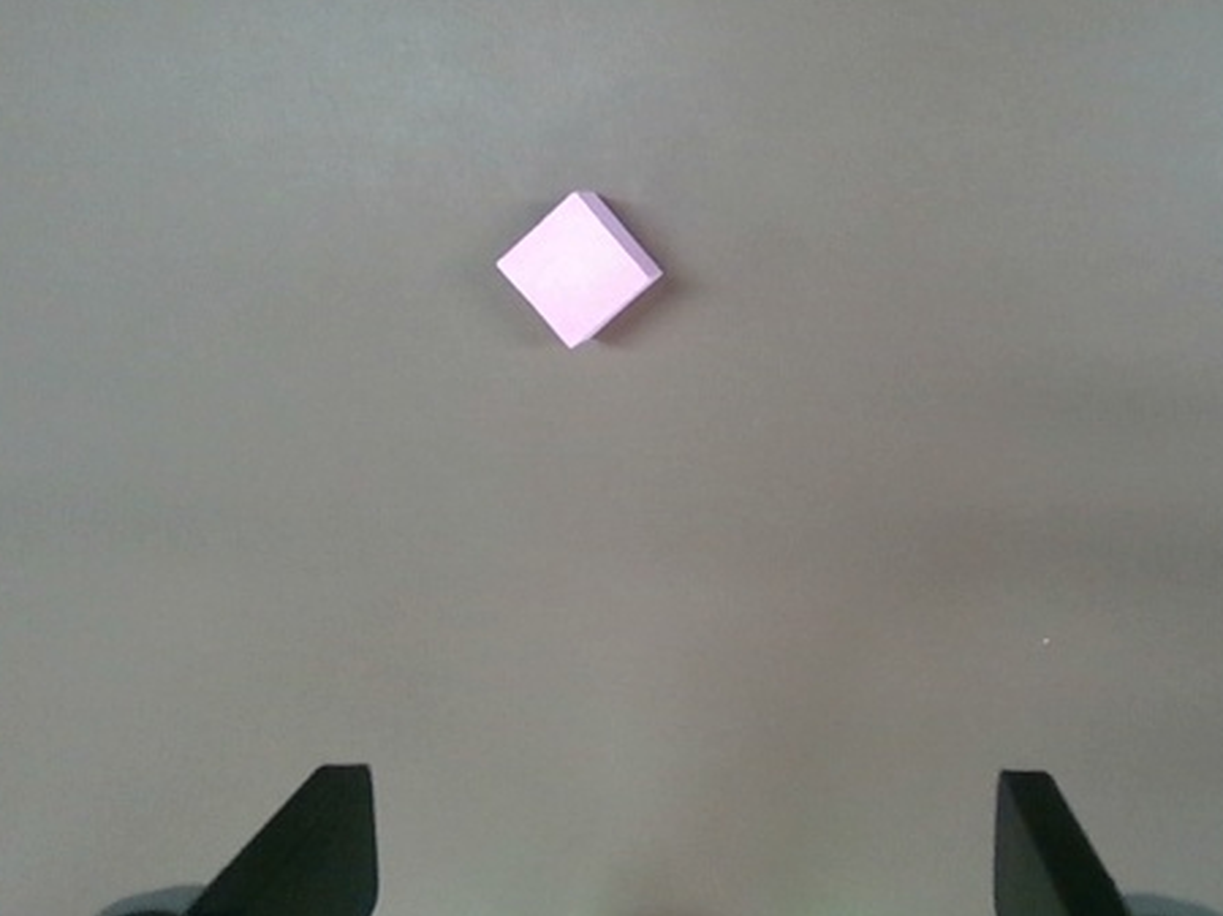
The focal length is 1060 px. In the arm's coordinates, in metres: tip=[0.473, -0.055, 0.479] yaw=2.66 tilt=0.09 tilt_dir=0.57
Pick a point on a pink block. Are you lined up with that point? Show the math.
Pink block: pixel (582, 270)
Spot straight below the gripper: (769, 402)
Error right in the picture ≈ -0.098 m
Error up in the picture ≈ 0.082 m
Picture right, in the arm's axes = (cos(yaw), sin(yaw)) = (cos(2.66), sin(2.66)) = (-0.886, 0.463)
Picture up, in the arm's axes = (-sin(yaw), cos(yaw)) = (-0.463, -0.886)
Move = error right * picture right + error up * picture up = -0.098 * (-0.886, 0.463) + 0.082 * (-0.463, -0.886) = (0.049, -0.118) m
Target = tip + move = (0.473, -0.055) + (0.049, -0.118) = (0.522, -0.173) m
Length of the move = sqrt(0.049^2 + (-0.118)^2) = 0.128 m
Lined up (within 0.02 m)? 0.128 >= 0.02, so no
